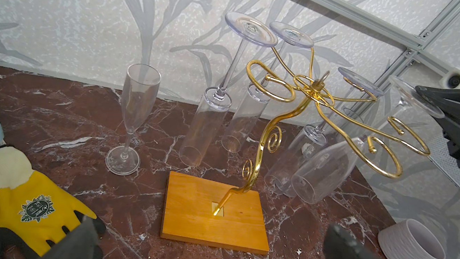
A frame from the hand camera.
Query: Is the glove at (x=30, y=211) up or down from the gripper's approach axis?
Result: down
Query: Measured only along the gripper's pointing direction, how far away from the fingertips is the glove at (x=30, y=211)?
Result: 7 in
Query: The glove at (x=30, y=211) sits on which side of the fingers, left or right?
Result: left
